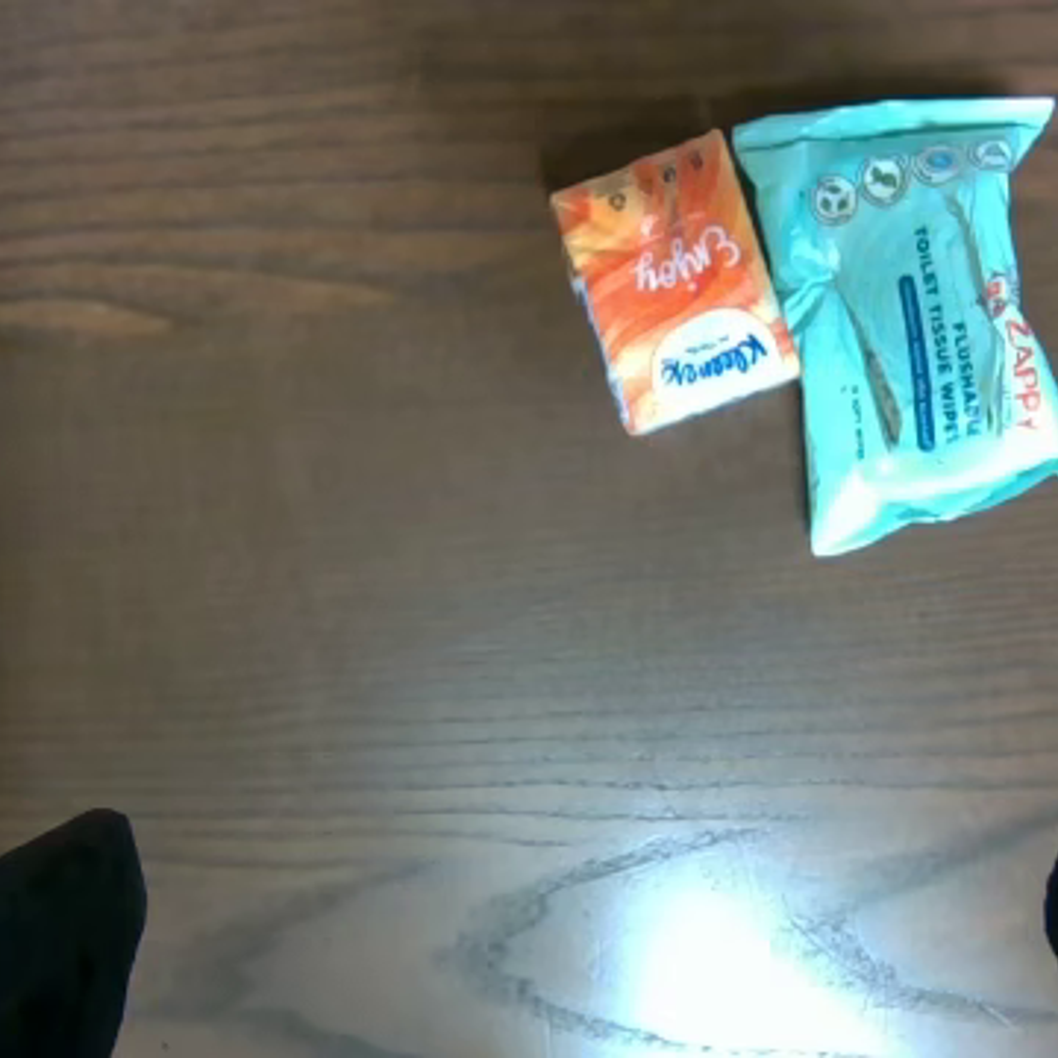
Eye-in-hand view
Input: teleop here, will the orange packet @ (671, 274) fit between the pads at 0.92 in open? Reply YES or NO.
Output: NO
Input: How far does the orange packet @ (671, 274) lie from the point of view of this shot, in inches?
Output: about 10.6 in
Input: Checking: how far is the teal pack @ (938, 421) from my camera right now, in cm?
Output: about 25.8 cm
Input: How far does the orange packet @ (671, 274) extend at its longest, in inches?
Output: about 2.9 in
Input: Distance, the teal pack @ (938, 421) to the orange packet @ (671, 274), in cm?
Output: about 8.4 cm
